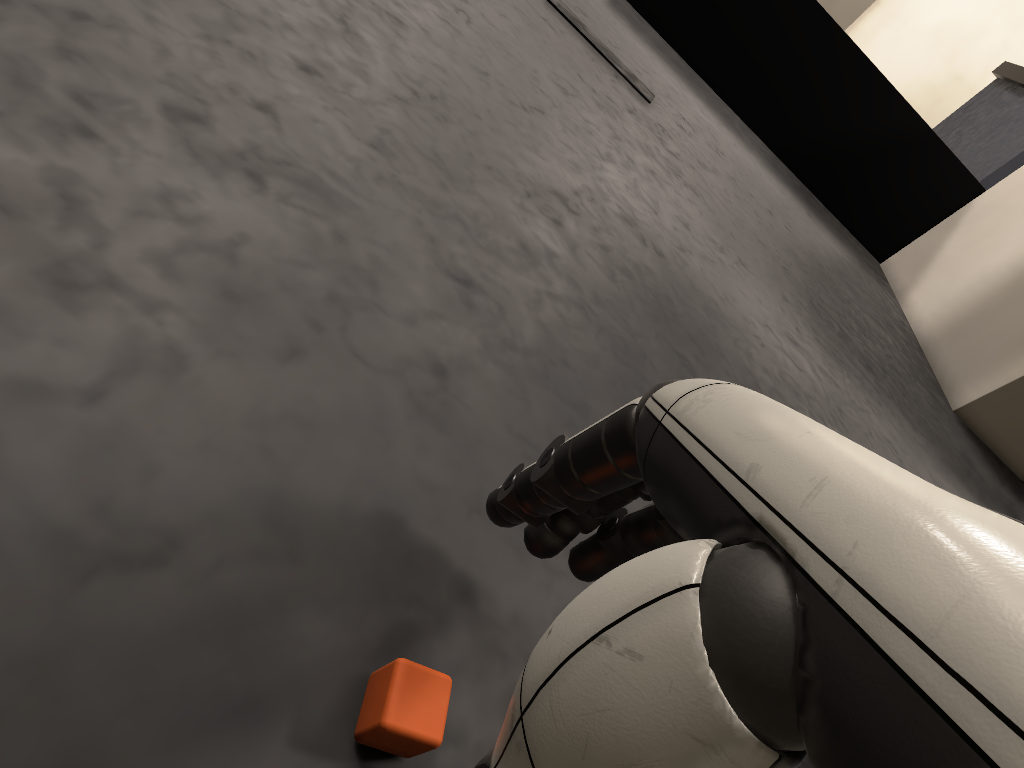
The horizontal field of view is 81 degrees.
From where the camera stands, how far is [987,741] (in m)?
0.06

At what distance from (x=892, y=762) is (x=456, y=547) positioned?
24.8 centimetres

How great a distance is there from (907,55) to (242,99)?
21.078 ft

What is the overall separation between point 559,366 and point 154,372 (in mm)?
275

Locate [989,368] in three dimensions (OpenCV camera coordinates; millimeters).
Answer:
(1063, -35, 1331)

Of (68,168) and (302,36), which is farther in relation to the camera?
(302,36)

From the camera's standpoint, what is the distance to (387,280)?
388 millimetres

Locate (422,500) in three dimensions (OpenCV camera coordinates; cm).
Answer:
(-4.6, 6.0, 30.7)

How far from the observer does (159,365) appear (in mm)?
261

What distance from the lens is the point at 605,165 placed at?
0.80 m

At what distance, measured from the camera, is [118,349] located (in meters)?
0.25

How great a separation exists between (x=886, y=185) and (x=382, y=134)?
1.96 meters

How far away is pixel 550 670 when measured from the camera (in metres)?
0.11

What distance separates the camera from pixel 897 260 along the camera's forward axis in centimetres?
193.0

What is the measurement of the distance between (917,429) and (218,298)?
1.14 m

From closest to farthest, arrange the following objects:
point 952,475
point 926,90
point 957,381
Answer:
point 952,475 → point 957,381 → point 926,90

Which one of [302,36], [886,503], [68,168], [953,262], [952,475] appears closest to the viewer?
[886,503]

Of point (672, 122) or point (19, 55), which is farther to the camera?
point (672, 122)

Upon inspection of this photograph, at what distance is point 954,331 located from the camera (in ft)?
4.92

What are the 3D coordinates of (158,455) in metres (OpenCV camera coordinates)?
(-0.142, 0.029, 0.240)

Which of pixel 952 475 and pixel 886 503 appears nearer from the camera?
pixel 886 503

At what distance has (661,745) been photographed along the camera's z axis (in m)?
0.09

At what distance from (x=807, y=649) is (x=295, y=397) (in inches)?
10.22
